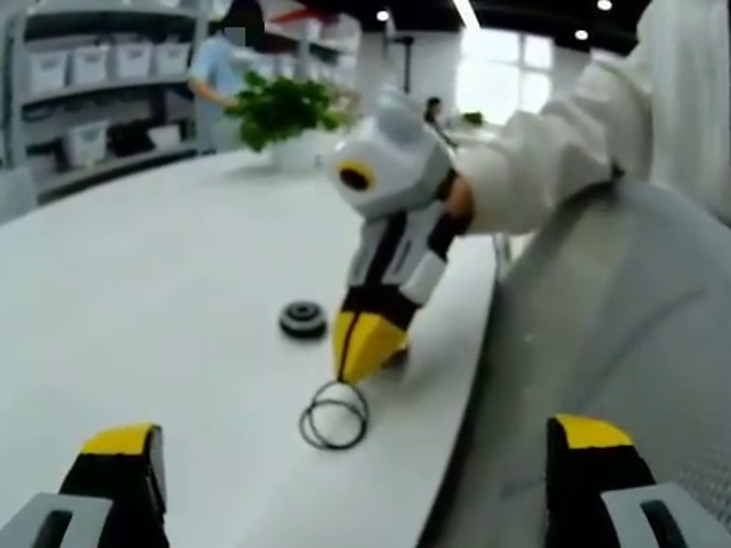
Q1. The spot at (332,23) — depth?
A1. Approximately 352.9 cm.

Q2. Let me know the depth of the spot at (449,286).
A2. Approximately 40.1 cm.

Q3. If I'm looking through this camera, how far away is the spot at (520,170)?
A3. Approximately 25.2 cm.

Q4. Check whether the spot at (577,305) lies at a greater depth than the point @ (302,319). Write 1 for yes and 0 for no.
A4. 0

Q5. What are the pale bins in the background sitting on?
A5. They are sitting on the grey shelves.

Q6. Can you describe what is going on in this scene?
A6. Someone in a pale long-sleeved top is using a white, black and yellow hand-held gripper over a white table, with its tip at a thin dark loop. A small round black and grey object lies nearby, and two more yellow-tipped jaws show at the bottom of the view. Behind the table are a leafy green plant, shelves of bins, a person in a light blue top and a bright window.

